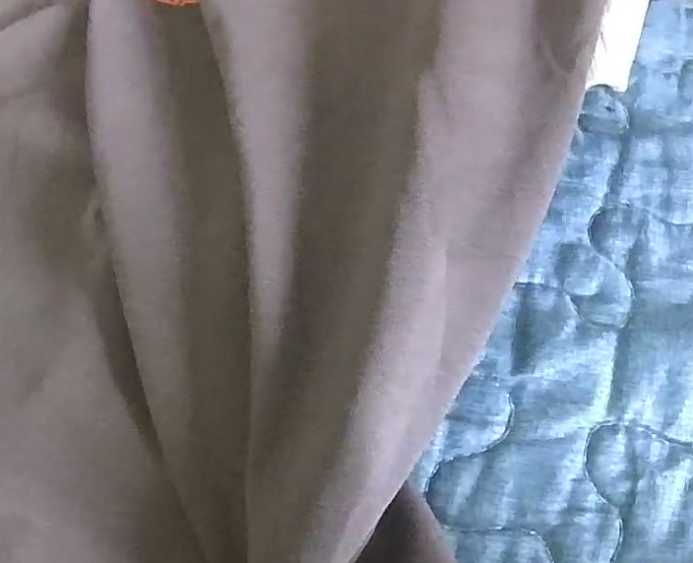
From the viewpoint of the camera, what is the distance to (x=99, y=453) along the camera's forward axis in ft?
0.510

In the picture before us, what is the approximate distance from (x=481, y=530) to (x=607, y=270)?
0.077m

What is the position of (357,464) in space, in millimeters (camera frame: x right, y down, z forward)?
(2, 31, 121)

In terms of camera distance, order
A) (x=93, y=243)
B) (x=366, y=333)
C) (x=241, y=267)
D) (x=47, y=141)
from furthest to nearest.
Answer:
(x=47, y=141), (x=93, y=243), (x=241, y=267), (x=366, y=333)

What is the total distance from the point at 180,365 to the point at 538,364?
0.284ft

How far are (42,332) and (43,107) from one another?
0.297 ft

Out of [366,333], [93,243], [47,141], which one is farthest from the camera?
[47,141]

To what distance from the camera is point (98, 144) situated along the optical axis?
0.179 meters

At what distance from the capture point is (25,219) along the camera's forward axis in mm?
205

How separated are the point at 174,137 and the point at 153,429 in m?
0.073

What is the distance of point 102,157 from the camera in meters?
0.176

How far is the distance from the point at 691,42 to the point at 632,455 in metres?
0.150

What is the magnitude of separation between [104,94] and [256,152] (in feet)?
0.185

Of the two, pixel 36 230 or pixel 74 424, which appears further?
pixel 36 230

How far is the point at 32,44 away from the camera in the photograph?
24.1 cm

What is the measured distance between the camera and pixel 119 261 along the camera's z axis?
6.47 inches

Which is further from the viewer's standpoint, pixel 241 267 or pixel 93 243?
pixel 93 243

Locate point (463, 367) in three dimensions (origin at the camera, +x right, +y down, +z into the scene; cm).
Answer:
(2.2, 1.6, 13.4)

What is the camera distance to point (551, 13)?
14.9cm

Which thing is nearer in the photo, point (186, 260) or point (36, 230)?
point (186, 260)

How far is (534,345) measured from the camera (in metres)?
0.180

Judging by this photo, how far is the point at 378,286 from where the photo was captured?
0.435ft

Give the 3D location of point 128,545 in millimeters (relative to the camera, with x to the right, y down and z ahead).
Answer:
(-48, 57, 147)
